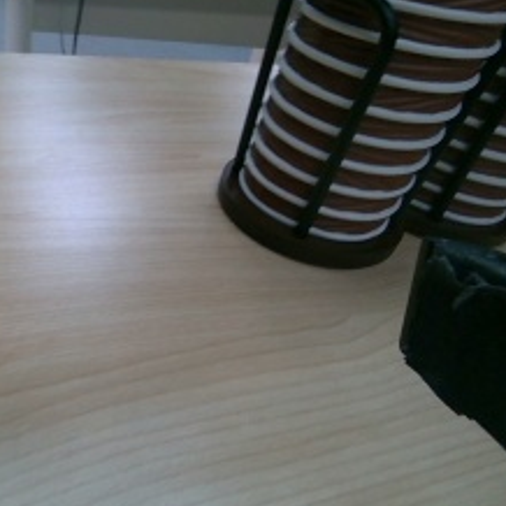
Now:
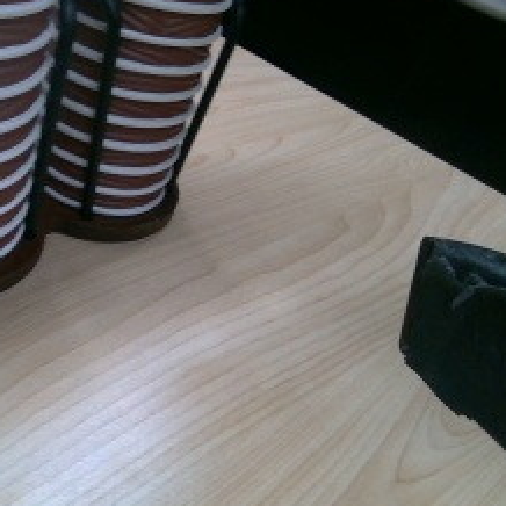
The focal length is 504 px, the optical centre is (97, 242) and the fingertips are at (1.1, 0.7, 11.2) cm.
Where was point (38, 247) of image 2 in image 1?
[399, 236]
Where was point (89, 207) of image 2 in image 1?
[441, 211]
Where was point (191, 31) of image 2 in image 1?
out of view
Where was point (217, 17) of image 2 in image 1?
out of view
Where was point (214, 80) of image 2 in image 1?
out of view
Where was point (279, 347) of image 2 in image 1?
out of view
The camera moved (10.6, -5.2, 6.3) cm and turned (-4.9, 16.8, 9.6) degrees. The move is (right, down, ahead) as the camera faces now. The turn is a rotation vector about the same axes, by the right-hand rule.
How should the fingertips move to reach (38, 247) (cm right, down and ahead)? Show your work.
Match in image 1: (399, 236)
Lens distortion: small
Corrected for the turn = (399, 236) rotated by (4.9, -16.8, -9.6) degrees = (218, 162)
Shift in x = 218 - 38 = 180 px
Pixels from centre = 218 - 97 = 121 px
Depth = (focal length · move right - pixels from centre · move ahead) / shift = (504 · 10.6 - 121 · 6.3) / 180 = (5342.4 - 762.3) / 180 = 4580.1 / 180 = 25.4 cm
Right of the camera = (x - centre x) · depth / focal length = (38 - 97) · 25.4 / 504 = -3.0 cm
Down from the camera = (y - centre y) · depth / focal length = (247 - 242) · 25.4 / 504 = 0.3 cm
Offset = (right, down, depth) - fingertips = (-3.0, 0.3, 25.4) - (1.1, 0.7, 11.2) = (-4.1, -0.4, 14.2) cm
Between the fingers? no
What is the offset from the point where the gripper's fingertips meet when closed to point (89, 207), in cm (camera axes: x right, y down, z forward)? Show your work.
Match in image 1: (441, 211)
Lens distortion: small
Corrected for the turn = (441, 211) rotated by (4.9, -16.8, -9.6) degrees = (248, 136)
Shift in x = 248 - 89 = 159 px
Pixels from centre = 248 - 97 = 151 px
Depth = (focal length · move right - pixels from centre · move ahead) / shift = (504 · 10.6 - 151 · 6.3) / 159 = (5342.4 - 951.3) / 159 = 4391.1 / 159 = 27.6 cm
Right of the camera = (x - centre x) · depth / focal length = (89 - 97) · 27.6 / 504 = -0.4 cm
Down from the camera = (y - centre y) · depth / focal length = (207 - 242) · 27.6 / 504 = -1.9 cm
Offset = (right, down, depth) - fingertips = (-0.4, -1.9, 27.6) - (1.1, 0.7, 11.2) = (-1.5, -2.6, 16.4) cm
Between the fingers? no
